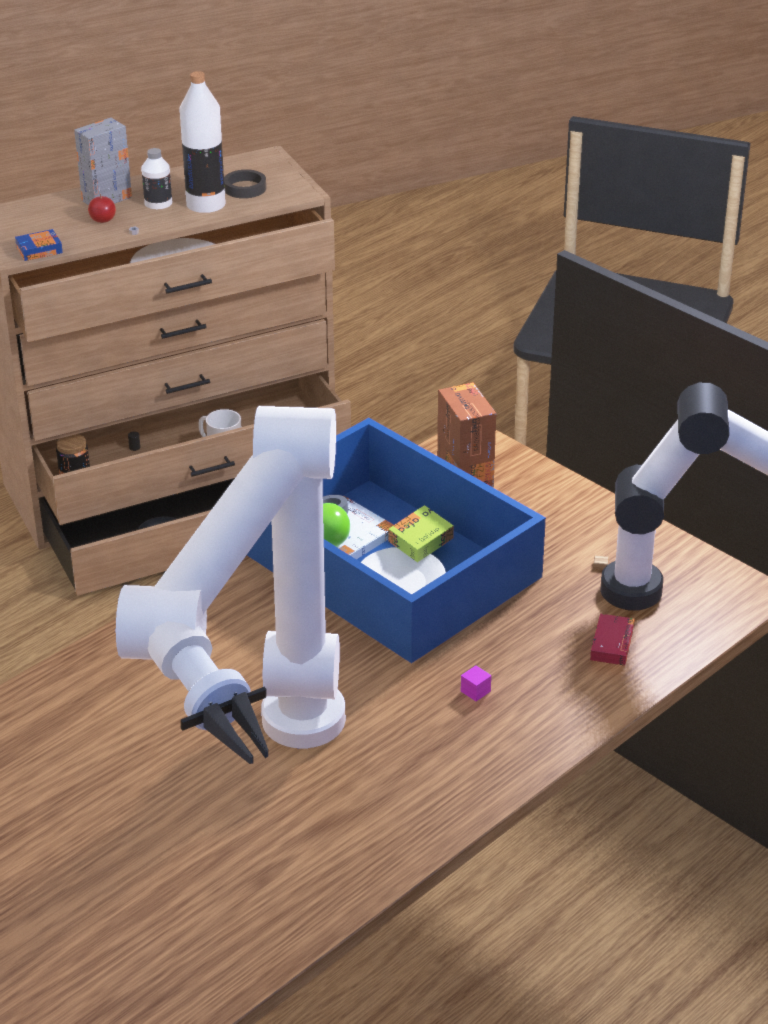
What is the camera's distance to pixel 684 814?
12.692 feet

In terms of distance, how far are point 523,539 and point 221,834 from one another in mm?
699

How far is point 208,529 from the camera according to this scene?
2497mm

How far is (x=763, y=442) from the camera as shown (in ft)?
9.488

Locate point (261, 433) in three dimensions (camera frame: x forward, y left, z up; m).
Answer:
(2.541, 0.161, 0.103)

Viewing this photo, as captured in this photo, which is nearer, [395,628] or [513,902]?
[395,628]

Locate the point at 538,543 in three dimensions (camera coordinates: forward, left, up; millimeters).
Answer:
(3070, -245, -50)

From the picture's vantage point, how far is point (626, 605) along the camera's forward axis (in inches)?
119.88

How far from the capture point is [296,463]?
2.544 meters

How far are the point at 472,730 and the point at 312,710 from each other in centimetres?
23.8

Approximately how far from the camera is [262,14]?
18.021ft

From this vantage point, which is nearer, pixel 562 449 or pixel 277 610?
pixel 277 610

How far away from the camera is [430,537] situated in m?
3.124

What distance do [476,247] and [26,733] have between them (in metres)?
3.216

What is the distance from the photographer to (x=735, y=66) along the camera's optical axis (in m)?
6.333

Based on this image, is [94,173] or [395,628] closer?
[395,628]

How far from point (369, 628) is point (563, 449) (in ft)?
2.838
